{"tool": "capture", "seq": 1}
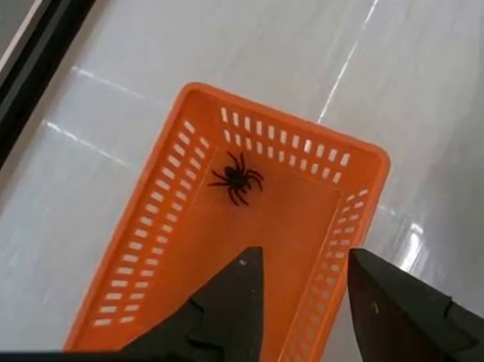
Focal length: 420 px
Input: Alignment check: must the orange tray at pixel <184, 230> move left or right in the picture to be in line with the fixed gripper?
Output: right
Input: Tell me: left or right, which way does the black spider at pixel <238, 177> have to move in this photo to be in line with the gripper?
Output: right
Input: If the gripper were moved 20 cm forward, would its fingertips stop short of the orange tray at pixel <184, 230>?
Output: nope
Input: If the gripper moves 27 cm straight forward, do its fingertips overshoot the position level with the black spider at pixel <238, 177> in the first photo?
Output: yep
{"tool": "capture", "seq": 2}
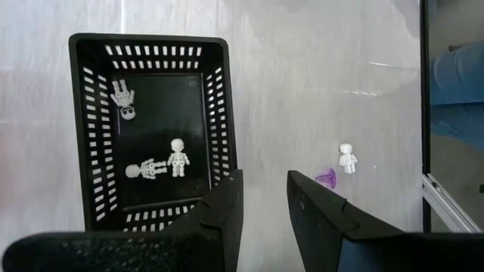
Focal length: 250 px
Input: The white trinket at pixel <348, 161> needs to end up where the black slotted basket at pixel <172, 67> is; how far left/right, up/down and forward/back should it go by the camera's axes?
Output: left 18.9 cm; up 9.2 cm; back 6.1 cm
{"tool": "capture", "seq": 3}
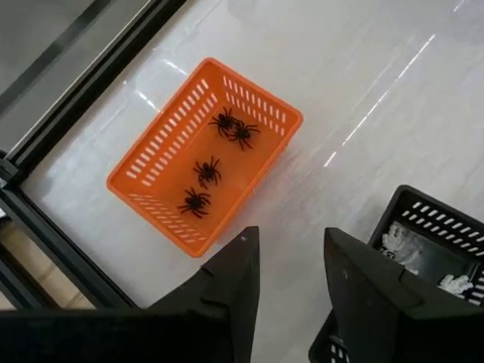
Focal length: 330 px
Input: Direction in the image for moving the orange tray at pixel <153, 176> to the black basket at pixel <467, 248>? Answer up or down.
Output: down
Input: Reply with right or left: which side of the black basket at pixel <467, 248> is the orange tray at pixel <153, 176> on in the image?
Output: left
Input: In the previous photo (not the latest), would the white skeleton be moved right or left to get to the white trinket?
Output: right
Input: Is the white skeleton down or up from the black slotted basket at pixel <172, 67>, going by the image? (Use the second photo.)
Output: down
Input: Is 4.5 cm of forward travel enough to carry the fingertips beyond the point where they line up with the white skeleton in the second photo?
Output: nope
